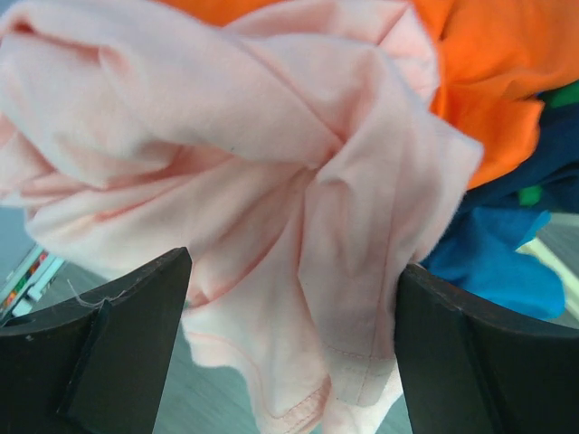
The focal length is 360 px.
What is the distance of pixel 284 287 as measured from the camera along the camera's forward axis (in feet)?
0.465

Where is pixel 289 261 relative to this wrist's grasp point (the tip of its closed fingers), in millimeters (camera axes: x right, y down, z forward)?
(2, 0, -10)

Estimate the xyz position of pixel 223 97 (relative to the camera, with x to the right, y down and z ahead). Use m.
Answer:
(-0.023, -0.043, 0.125)

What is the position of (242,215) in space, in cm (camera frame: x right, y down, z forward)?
(-2.0, -0.1, 15.1)

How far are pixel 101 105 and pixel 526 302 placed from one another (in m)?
0.229

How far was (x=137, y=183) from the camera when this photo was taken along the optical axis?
0.154 meters

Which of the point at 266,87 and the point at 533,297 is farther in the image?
the point at 533,297

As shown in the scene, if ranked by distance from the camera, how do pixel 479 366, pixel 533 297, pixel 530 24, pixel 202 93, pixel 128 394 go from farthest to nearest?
1. pixel 530 24
2. pixel 533 297
3. pixel 202 93
4. pixel 128 394
5. pixel 479 366

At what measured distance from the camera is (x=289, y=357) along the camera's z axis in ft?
0.468

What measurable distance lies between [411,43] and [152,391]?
0.532 ft

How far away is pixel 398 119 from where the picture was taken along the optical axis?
0.118 metres

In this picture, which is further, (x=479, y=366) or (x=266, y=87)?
(x=266, y=87)

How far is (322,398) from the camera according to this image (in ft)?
0.476

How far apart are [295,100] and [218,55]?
3.3cm

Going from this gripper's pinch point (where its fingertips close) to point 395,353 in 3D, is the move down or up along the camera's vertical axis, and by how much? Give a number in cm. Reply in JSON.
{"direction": "down", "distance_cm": 3.2}

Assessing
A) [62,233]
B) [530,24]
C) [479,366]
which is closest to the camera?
[479,366]

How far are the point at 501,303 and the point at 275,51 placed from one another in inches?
6.97

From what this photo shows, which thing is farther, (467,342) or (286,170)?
(286,170)

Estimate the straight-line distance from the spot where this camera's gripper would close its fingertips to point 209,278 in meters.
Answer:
0.036

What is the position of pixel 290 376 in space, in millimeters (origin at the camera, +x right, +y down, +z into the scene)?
(1, 64, 144)

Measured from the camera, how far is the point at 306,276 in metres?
0.129

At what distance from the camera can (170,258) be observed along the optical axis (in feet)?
0.432

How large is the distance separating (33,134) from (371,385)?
16.7 centimetres

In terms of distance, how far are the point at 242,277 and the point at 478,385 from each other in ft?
0.330

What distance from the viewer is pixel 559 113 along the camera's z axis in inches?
8.52

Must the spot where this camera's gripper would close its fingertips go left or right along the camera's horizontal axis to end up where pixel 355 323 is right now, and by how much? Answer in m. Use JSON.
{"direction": "right", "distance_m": 0.026}

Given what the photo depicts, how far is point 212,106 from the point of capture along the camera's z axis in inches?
4.92
